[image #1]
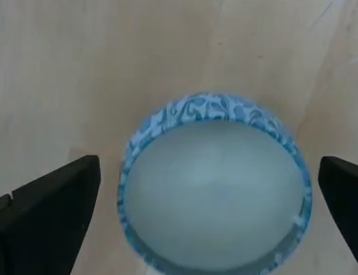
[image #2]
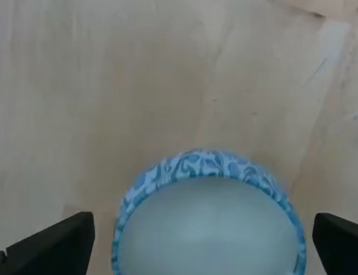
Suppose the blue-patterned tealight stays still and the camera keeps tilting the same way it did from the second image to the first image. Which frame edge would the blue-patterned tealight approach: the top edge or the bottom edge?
The top edge.
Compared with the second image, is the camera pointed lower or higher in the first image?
Lower.
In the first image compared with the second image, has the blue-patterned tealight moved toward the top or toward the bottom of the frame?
Toward the top.
